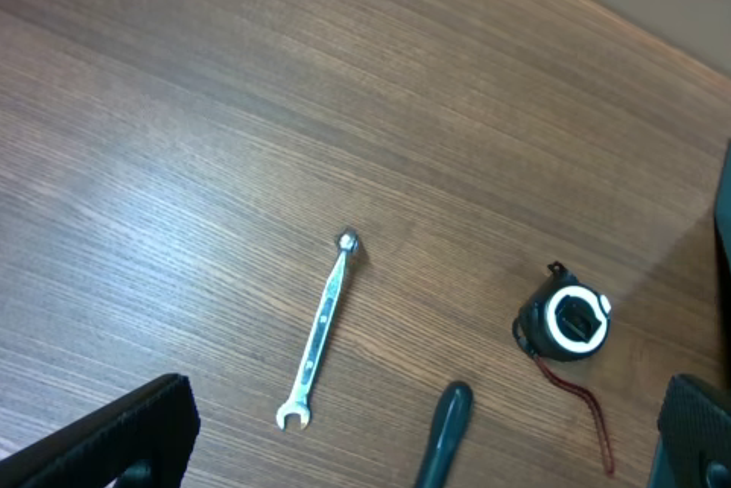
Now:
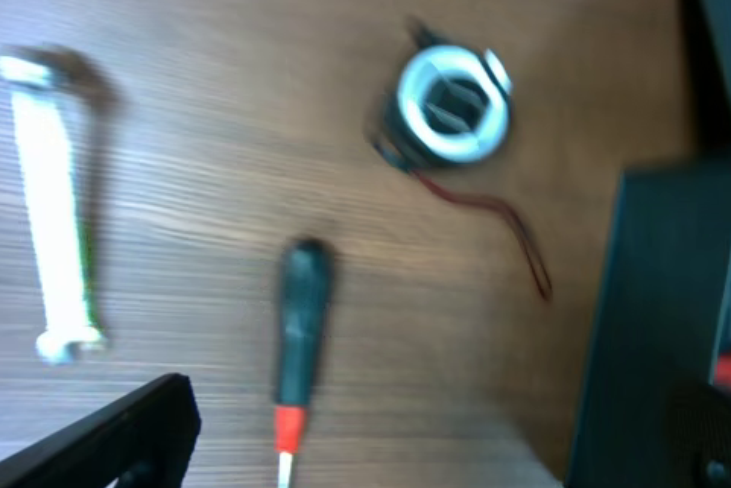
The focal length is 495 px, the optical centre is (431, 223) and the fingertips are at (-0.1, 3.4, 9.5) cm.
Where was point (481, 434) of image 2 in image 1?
out of view
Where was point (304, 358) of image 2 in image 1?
[441, 471]
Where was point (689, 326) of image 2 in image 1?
out of view
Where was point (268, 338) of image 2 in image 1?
[413, 450]
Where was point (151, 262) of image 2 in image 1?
[355, 373]
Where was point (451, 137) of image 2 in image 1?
[573, 342]
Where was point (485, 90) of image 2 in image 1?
[598, 317]
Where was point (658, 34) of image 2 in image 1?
[703, 305]
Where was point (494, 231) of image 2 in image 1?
[580, 414]
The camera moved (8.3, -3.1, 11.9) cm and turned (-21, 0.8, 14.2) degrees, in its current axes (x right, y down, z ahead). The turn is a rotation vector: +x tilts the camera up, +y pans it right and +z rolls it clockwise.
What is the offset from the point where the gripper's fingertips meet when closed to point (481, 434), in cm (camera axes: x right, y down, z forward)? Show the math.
Same point in image 1: out of view, so can't triangulate
Depth ≈ 25.8 cm
Right of the camera = (x - centre x) · depth / focal length = (481 - 431) · 25.8 / 495 = 2.6 cm
Down from the camera = (y - centre y) · depth / focal length = (434 - 223) · 25.8 / 495 = 11.0 cm
Offset = (right, down, depth) - fingertips = (2.6, 11.0, 25.8) - (-0.1, 3.4, 9.5) = (2.7, 7.6, 16.3) cm
Between the fingers? no
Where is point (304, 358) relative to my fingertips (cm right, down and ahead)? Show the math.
Same point in image 1: (441, 471)
Lens distortion: small
With the camera's turn undone = (441, 471) rotated by (21, -0.8, -14.2) degrees = (467, 265)
Parallax in x = 467 - 304 = 163 px
Pixels from centre = 467 - 431 = 36 px
Depth = (focal length · move right - pixels from centre · move ahead) / parallax = (495 · 8.3 - 36 · 11.9) / 163 = (4108.5 - 428.4) / 163 = 3680.1 / 163 = 22.6 cm
Right of the camera = (x - centre x) · depth / focal length = (304 - 431) · 22.6 / 495 = -5.8 cm
Down from the camera = (y - centre y) · depth / focal length = (358 - 223) · 22.6 / 495 = 6.2 cm
Offset = (right, down, depth) - fingertips = (-5.8, 6.2, 22.6) - (-0.1, 3.4, 9.5) = (-5.7, 2.8, 13.1) cm
Between the fingers? no
